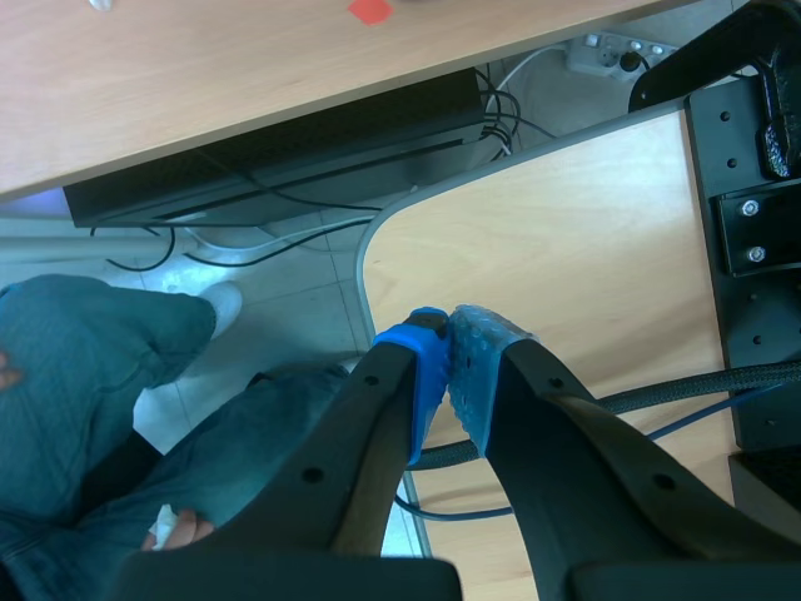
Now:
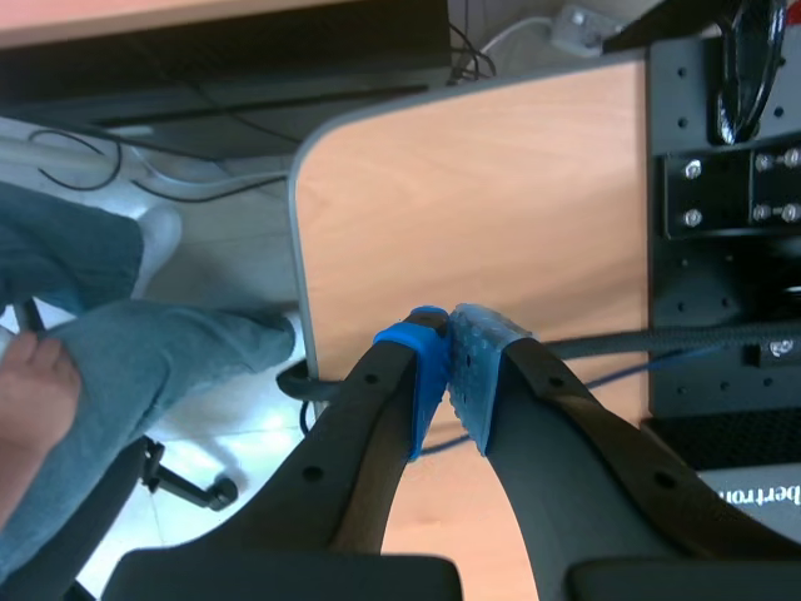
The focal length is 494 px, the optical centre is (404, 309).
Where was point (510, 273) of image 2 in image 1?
[577, 327]
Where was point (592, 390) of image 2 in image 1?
[674, 430]
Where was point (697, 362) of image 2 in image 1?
[781, 393]
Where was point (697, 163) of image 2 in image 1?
[753, 201]
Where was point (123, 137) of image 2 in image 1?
[179, 222]
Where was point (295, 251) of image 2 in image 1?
[369, 330]
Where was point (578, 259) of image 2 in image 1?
[644, 306]
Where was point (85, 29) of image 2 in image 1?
[159, 153]
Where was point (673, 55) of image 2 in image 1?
[714, 101]
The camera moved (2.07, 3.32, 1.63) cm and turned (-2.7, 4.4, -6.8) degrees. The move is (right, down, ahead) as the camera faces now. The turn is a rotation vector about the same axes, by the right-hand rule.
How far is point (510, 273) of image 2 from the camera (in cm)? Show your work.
In image 1: (577, 327)
Lens distortion: small
With the camera's turn undone = (577, 327) rotated by (2.7, -4.4, 6.8) degrees = (533, 321)
Parallax in y = 321 - 273 = 48 px
Pixels from centre = 321 - 309 = 12 px
Depth = (focal length * move down - pixels from centre * move ahead) / parallax = (494 * 3.32 - 12 * 1.63) / 48 = (1640.08 - 19.56) / 48 = 1620.52 / 48 = 33.8 cm
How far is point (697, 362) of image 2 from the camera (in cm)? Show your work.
In image 1: (781, 393)
Lens distortion: small
With the camera's turn undone = (781, 393) rotated by (2.7, -4.4, 6.8) degrees = (711, 405)
Parallax in y = 405 - 362 = 43 px
Pixels from centre = 405 - 309 = 96 px
Depth = (focal length * move down - pixels from centre * move ahead) / parallax = (494 * 3.32 - 96 * 1.63) / 43 = (1640.08 - 156.48) / 43 = 1483.6 / 43 = 34.5 cm
